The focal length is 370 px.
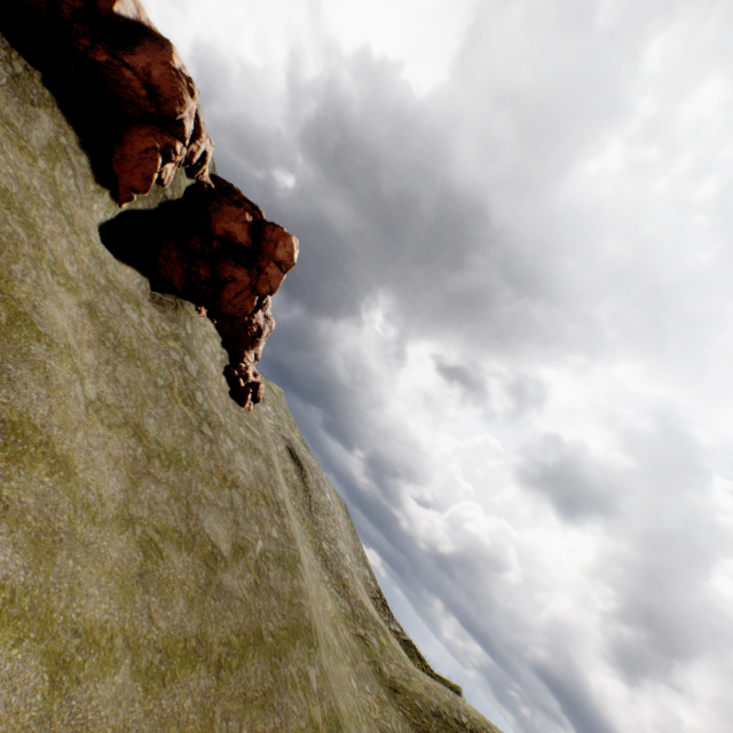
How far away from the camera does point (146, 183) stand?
16.7 m

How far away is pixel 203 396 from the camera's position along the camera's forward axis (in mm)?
18281

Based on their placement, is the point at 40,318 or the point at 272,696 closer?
the point at 40,318

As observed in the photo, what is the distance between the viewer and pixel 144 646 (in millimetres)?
9219

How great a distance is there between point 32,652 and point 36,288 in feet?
26.8

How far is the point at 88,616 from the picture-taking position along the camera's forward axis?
7.82 metres

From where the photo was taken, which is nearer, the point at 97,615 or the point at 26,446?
the point at 26,446

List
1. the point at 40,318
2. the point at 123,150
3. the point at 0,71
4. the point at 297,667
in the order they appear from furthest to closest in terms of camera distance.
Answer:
the point at 123,150 → the point at 297,667 → the point at 0,71 → the point at 40,318

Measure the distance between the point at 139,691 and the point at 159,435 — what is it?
7683 mm

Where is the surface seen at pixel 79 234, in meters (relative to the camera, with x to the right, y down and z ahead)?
(-10.46, -4.82, 13.37)

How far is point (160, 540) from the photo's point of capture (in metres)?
11.6

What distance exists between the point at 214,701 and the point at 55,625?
6.09 metres

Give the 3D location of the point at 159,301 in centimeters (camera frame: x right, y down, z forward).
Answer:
(-1069, -335, 1895)

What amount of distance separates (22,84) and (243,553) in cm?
1854

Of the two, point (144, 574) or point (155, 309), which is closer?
point (144, 574)

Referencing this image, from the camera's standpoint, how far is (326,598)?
28.7 metres

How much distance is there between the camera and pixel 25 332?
859 centimetres

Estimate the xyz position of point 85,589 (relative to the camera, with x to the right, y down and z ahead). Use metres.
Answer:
(-6.12, 4.85, 7.98)

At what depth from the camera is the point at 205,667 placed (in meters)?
10.8

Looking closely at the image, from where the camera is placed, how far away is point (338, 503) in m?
60.2

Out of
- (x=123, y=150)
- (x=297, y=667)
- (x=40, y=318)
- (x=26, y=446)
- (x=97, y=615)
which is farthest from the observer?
(x=123, y=150)

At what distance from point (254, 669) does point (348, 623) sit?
68.4ft

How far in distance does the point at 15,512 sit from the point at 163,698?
19.9ft
